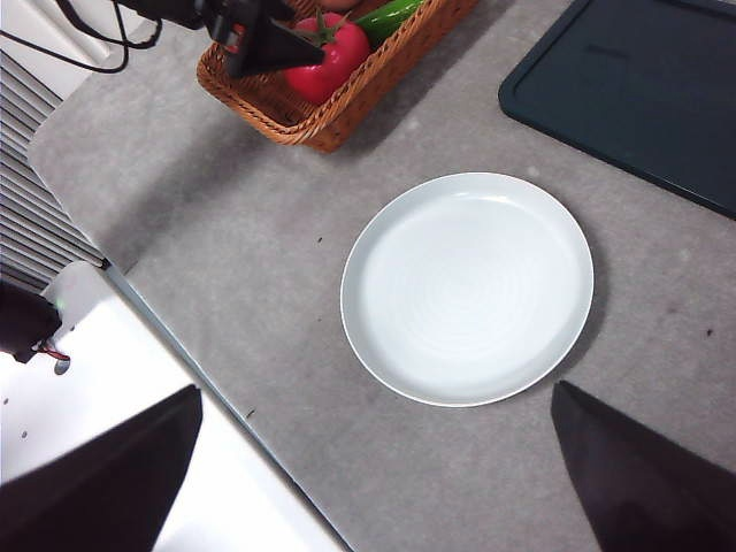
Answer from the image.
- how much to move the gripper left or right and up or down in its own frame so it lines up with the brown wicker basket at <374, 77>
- 0.3 centimeters to the left; 6.8 centimeters up
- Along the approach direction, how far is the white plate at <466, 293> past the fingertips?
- About 25.3 centimeters
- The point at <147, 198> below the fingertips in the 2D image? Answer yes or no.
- No
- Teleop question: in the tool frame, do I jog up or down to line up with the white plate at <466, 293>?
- Down
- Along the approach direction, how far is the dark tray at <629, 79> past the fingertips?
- About 33.7 centimeters
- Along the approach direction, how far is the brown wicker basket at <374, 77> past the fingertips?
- About 37.2 centimeters
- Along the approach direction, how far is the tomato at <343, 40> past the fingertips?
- About 40.1 centimeters
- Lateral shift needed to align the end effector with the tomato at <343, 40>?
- 3.0 centimeters to the left
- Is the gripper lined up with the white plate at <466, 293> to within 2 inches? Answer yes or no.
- No
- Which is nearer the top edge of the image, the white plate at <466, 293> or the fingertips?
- The white plate at <466, 293>
